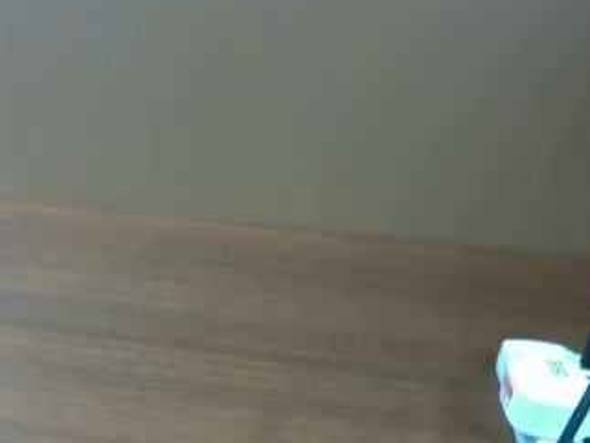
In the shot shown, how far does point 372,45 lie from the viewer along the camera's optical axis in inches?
21.97

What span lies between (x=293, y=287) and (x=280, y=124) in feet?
0.56

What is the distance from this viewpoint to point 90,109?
0.61m

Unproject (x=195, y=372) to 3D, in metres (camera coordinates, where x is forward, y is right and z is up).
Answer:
(0.404, -0.068, -0.104)

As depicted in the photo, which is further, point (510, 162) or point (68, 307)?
point (510, 162)

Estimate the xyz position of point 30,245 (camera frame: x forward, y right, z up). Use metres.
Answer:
(0.564, -0.253, -0.023)

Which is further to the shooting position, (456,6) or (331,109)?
(331,109)

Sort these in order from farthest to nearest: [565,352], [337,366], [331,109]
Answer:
[331,109] > [337,366] > [565,352]

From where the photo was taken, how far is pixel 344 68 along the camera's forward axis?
1.869 ft

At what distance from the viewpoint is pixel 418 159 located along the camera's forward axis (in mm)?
597

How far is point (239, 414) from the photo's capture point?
0.37 meters

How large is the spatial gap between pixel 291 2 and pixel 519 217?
309mm

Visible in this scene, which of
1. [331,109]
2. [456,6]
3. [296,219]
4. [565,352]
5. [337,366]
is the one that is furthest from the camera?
[296,219]

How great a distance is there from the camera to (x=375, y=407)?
38.5cm

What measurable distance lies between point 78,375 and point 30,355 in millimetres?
45

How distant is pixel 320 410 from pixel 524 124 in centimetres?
35.3

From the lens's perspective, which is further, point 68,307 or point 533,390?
point 68,307

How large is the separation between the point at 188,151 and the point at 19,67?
0.615 ft

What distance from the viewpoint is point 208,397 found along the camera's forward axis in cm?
38.1

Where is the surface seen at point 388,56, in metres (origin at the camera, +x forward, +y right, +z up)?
(0.561, 0.087, 0.153)

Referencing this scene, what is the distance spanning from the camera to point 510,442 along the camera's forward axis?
0.36 meters

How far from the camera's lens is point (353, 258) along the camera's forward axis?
58.7 centimetres

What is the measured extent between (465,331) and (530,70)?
9.89 inches
